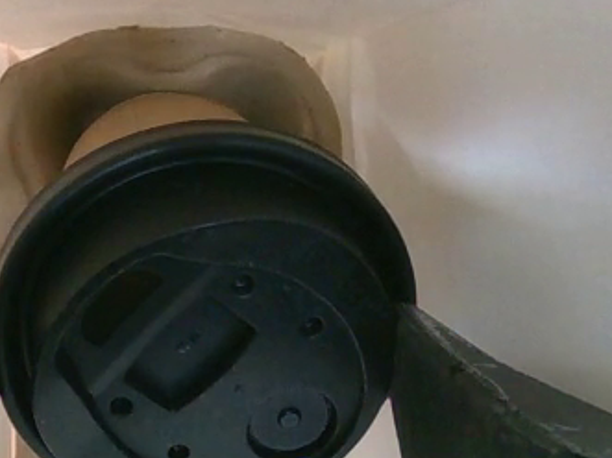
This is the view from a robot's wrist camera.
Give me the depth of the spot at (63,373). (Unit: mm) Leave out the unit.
125

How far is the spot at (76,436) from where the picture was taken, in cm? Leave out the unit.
13.2

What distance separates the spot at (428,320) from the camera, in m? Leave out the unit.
0.138

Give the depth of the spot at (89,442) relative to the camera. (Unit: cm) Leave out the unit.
13.3

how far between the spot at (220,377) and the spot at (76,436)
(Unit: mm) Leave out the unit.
30

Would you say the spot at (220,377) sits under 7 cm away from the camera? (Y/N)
N

